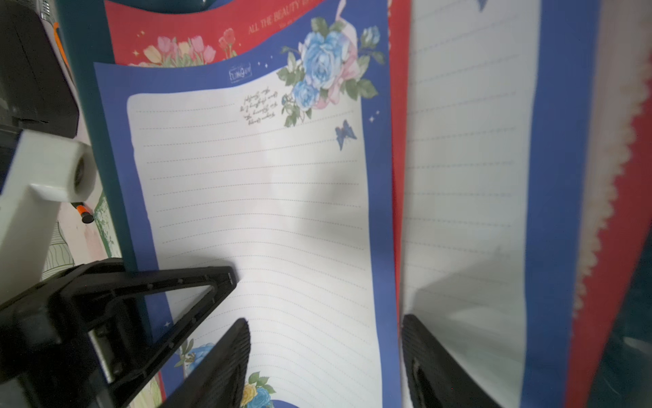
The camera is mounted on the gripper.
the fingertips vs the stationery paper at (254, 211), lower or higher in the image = lower
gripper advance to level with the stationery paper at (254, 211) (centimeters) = 6
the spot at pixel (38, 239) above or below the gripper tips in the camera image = above
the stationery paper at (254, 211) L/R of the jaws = left
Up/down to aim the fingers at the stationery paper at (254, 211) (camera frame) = up
